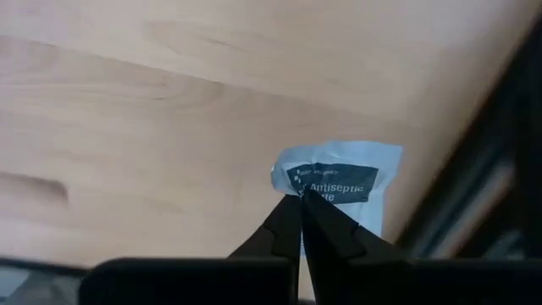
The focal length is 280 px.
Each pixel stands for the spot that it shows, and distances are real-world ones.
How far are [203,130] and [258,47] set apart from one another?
0.196ft

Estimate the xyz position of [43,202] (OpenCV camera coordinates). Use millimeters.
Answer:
(-169, 36, 199)

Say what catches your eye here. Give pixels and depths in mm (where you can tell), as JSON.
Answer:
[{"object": "white packet", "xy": [344, 188]}, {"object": "table", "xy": [127, 127], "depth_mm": 167}]

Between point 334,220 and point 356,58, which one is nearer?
point 334,220

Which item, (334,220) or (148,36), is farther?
(148,36)

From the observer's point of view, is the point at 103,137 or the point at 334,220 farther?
the point at 103,137

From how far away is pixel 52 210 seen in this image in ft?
0.665

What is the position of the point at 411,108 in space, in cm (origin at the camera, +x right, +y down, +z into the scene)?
(8.1, -2.6, 15.9)

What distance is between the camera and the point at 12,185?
19.1 cm

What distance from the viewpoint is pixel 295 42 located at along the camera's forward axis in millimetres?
141

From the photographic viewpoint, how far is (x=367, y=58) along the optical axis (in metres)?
0.145

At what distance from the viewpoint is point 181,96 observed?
0.157 metres

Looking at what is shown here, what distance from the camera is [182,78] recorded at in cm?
15.1

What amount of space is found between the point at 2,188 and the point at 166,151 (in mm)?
127

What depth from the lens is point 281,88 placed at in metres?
0.154

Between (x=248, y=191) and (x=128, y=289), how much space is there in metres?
0.156

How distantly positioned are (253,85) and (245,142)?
0.037m

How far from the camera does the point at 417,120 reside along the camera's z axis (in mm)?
163
